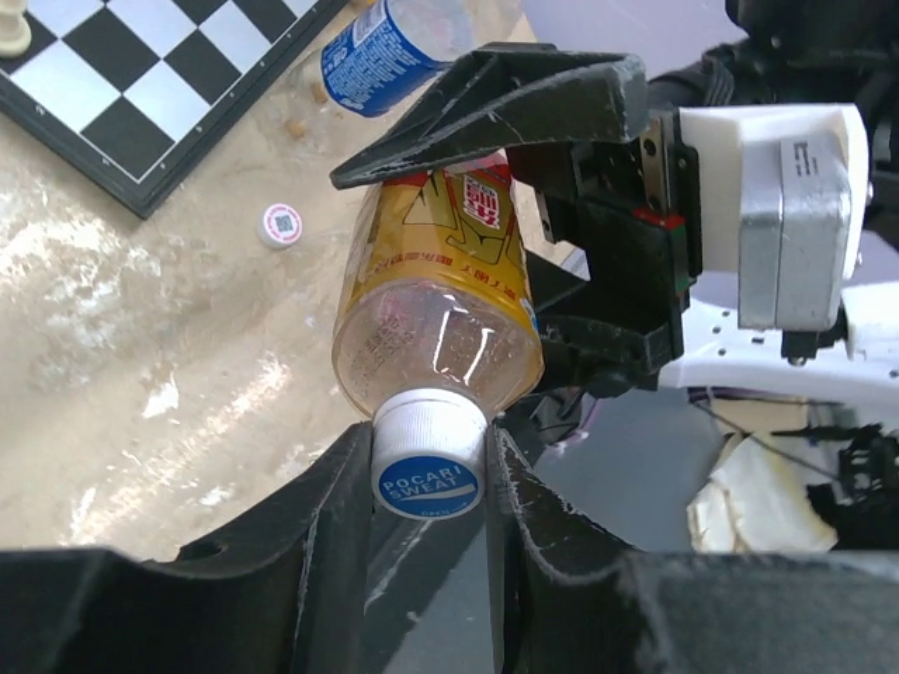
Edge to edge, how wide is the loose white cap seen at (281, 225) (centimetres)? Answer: 2.8 centimetres
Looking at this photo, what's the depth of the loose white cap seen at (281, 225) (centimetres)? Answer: 37.7 centimetres
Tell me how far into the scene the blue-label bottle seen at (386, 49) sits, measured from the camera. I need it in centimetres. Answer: 30.6 centimetres
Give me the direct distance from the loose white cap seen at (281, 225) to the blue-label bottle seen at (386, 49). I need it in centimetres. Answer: 13.7 centimetres
